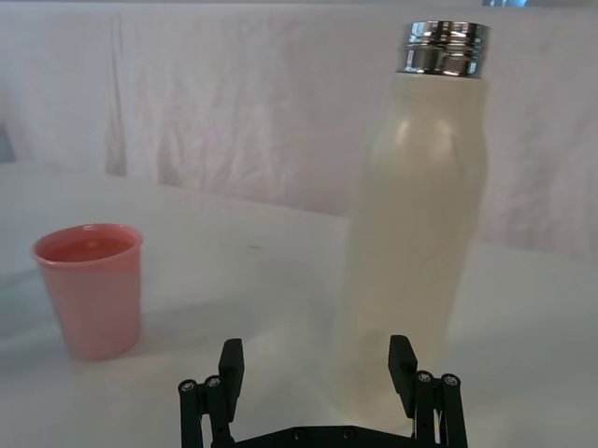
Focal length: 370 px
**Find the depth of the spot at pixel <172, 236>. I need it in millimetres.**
It's roughly 476 millimetres from the lens.

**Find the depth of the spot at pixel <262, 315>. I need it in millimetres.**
It's roughly 329 millimetres from the lens.

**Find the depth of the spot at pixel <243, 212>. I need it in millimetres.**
It's roughly 579 millimetres from the lens.

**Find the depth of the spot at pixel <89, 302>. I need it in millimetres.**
It's roughly 240 millimetres from the lens.

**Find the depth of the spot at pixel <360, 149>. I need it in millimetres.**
It's roughly 592 millimetres from the lens.

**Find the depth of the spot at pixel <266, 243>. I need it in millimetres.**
It's roughly 475 millimetres from the lens.

